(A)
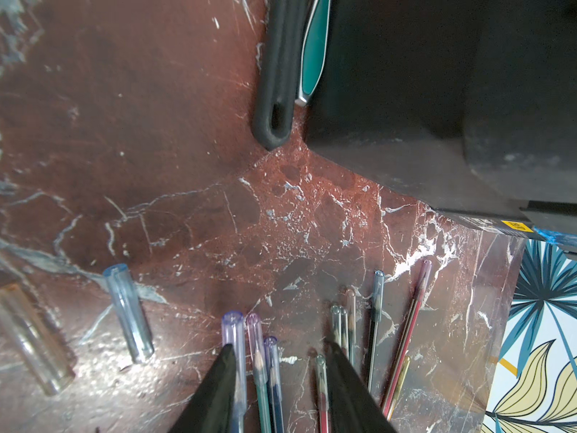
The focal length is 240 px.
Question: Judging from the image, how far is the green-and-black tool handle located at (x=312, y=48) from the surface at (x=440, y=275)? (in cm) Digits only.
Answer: 32.2

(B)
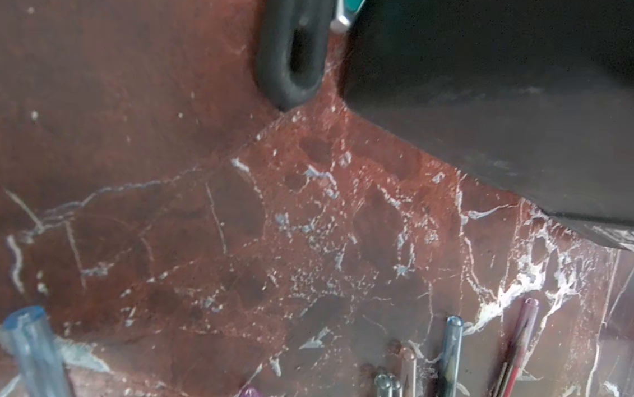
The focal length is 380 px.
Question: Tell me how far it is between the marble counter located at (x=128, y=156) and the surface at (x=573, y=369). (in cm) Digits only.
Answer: 44.5

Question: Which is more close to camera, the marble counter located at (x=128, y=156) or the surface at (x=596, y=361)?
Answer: marble counter located at (x=128, y=156)

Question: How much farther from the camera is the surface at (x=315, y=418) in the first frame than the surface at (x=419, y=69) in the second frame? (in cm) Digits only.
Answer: 8.8

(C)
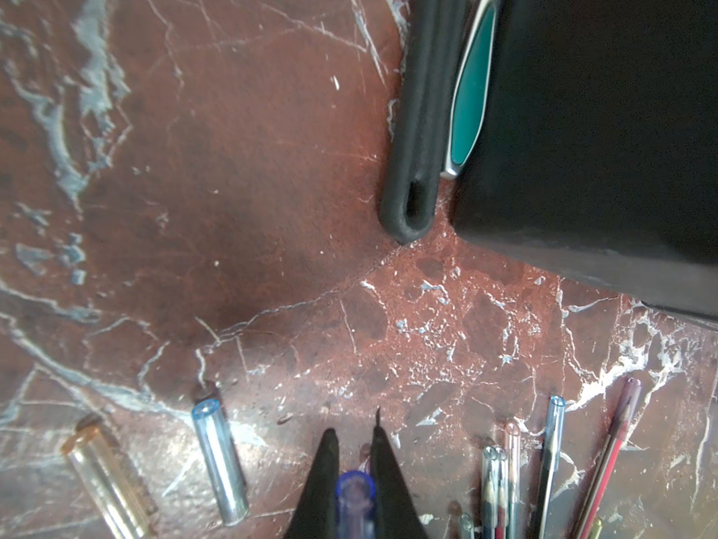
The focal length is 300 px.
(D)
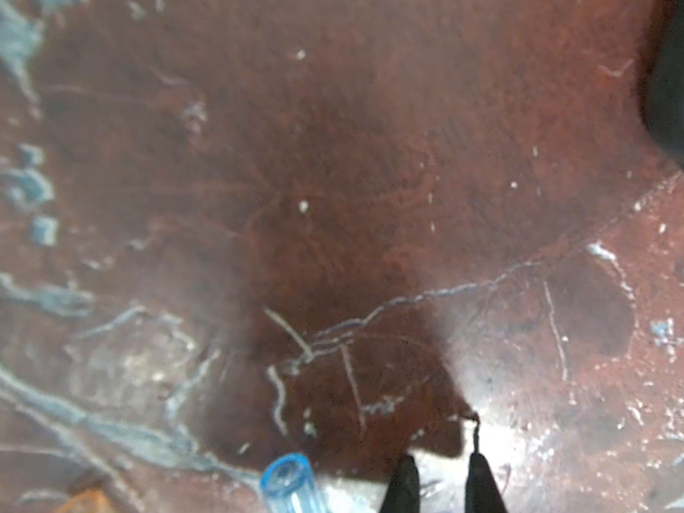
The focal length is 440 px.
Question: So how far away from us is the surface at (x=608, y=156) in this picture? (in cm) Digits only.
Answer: 8.0

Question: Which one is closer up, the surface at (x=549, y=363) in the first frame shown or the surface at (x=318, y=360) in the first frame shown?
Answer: surface at (x=318, y=360) in the first frame shown

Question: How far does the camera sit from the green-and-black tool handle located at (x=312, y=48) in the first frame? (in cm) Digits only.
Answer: 15.2

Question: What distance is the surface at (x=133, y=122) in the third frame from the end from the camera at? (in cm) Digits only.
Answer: 10.8

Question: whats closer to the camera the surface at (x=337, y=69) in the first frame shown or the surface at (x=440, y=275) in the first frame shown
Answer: surface at (x=337, y=69) in the first frame shown

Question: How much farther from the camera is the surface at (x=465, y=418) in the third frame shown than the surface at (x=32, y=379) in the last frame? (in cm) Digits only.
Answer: 8.6

